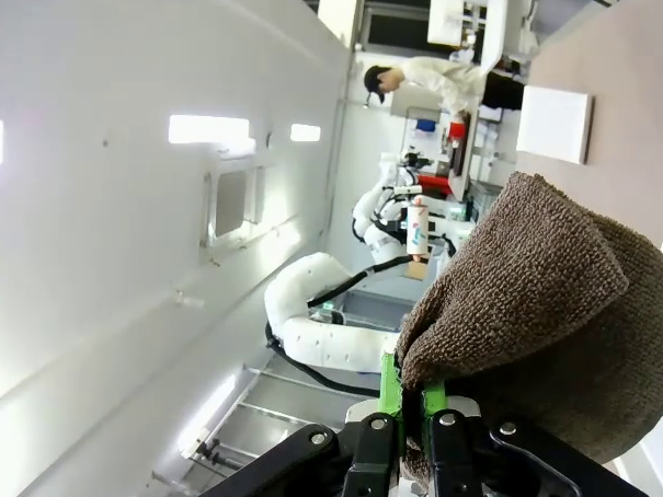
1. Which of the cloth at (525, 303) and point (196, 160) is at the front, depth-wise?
the cloth at (525, 303)
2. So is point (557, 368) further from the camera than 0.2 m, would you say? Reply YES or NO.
NO
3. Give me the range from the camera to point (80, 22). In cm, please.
133.2 cm
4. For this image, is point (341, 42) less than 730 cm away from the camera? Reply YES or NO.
YES
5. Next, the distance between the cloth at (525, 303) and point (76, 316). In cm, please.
209.1 cm
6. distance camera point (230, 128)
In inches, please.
113.1 in
